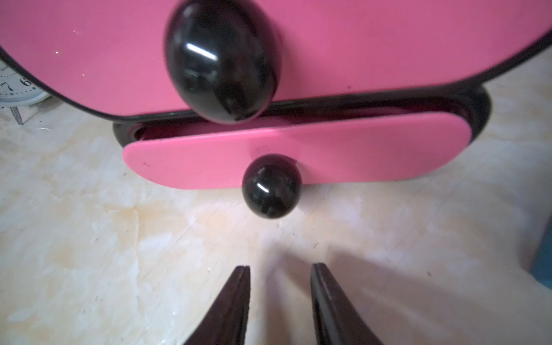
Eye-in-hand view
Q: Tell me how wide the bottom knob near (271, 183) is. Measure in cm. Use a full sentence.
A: The bottom knob near (271, 183) is roughly 2.8 cm across.
